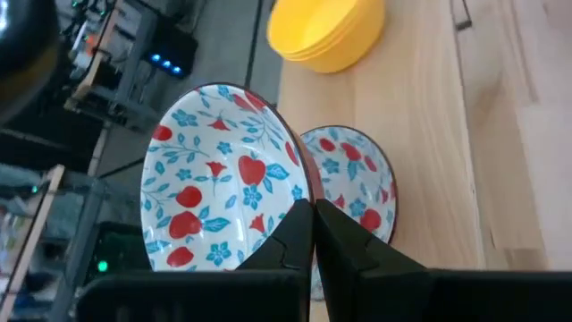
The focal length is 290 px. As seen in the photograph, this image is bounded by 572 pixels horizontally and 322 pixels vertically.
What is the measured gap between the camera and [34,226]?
2040 mm

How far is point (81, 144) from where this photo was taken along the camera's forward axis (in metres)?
3.601

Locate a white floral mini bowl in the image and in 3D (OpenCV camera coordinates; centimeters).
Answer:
[219, 179], at (-4.0, 0.9, 16.7)

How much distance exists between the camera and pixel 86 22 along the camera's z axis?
2899 mm

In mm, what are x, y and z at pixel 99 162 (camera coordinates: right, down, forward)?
(-2708, -23, 4127)

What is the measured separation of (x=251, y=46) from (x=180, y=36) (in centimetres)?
122.6

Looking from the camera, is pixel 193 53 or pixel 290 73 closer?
pixel 290 73

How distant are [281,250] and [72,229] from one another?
3.159 metres

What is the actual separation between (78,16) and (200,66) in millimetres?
1361

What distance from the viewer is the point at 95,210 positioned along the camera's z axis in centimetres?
248.3

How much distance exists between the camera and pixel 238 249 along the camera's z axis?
0.157 meters

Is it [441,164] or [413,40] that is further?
[413,40]

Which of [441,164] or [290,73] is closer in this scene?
[441,164]

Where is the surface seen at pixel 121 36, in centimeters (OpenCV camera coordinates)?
(-183.1, -140.0, 314.2)

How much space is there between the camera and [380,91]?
0.259m

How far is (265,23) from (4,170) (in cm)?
323.0

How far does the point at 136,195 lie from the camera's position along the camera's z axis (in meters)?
2.827

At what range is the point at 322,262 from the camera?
0.090 meters
